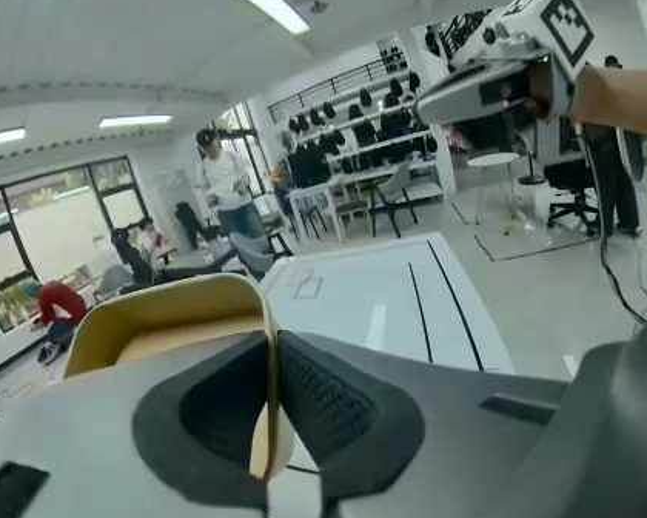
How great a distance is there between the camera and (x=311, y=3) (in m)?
1.68

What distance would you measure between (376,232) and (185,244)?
385.8 cm

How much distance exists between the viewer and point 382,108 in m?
2.79

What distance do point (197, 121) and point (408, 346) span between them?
5316 millimetres

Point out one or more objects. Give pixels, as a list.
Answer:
- thin tan wall [271, 410]
- container [157, 318]

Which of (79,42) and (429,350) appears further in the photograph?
(79,42)

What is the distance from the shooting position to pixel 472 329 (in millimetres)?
420

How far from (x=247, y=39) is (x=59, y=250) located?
4.58 meters

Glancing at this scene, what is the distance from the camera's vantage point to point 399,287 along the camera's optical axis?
59.9 cm

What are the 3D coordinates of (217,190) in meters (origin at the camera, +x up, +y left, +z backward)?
(0.650, 1.008, -2.016)

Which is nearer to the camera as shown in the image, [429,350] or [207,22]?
[429,350]

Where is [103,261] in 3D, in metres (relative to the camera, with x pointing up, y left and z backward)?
(-0.225, 3.953, -3.129)

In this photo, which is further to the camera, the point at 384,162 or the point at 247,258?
the point at 384,162

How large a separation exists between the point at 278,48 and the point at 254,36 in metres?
0.63

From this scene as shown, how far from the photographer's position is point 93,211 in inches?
117.16

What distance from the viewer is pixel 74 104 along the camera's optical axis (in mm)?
1319

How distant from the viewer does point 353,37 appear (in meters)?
2.64

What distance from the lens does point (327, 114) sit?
115.11 inches
